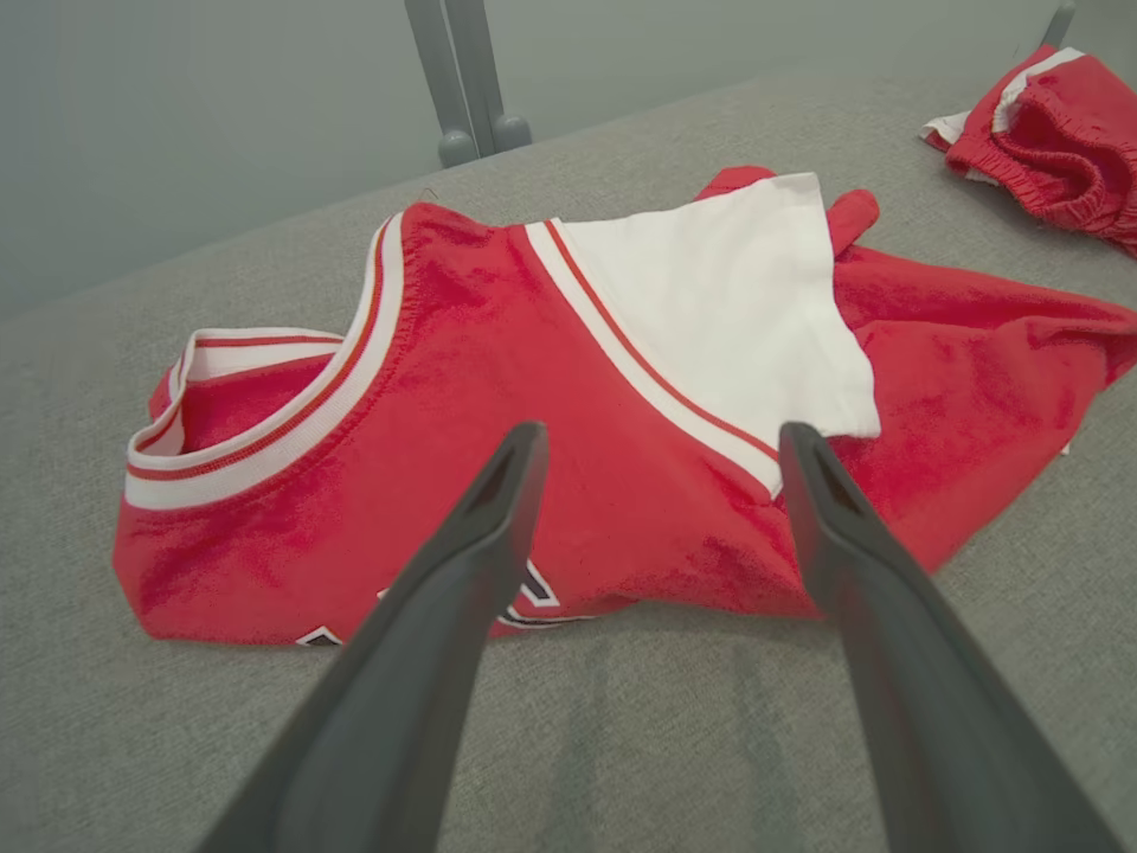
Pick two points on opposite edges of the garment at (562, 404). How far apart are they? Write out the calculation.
Actual size ≈ 39.0 cm
Edge pixels: (145, 428), (1123, 372)
Size in pixels = √((1123 - 145)² + (428 - 372)²) = 980 px
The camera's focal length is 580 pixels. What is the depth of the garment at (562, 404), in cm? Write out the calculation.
Distance from the camera = focal length × actual size / size in pixels = 580 × 39.0 / 980 = 23.1 cm
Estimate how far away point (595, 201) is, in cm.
33.7
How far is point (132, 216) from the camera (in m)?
0.52
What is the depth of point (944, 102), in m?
0.42
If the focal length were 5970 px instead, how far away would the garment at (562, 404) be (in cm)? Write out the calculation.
Distance from the camera = focal length × actual size / size in pixels = 5970 × 39.0 / 980 = 237.6 cm
